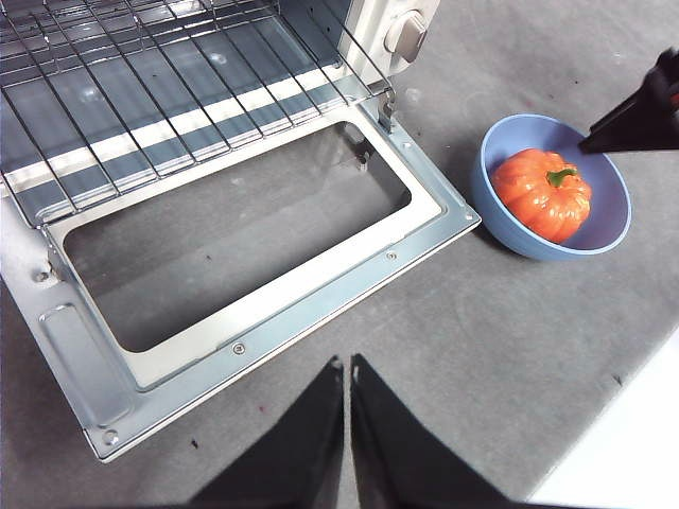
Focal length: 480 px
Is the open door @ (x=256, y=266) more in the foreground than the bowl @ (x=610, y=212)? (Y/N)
Y
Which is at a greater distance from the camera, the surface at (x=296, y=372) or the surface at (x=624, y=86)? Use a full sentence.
In terms of distance to the camera, between the surface at (x=296, y=372) and the surface at (x=624, y=86) the larger belongs to the surface at (x=624, y=86).
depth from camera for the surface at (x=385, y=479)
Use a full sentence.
The range from the camera to the surface at (x=385, y=479) is 70 mm.
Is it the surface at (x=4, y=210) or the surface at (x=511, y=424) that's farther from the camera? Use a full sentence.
As for the surface at (x=4, y=210) and the surface at (x=511, y=424), the farther away is the surface at (x=511, y=424).
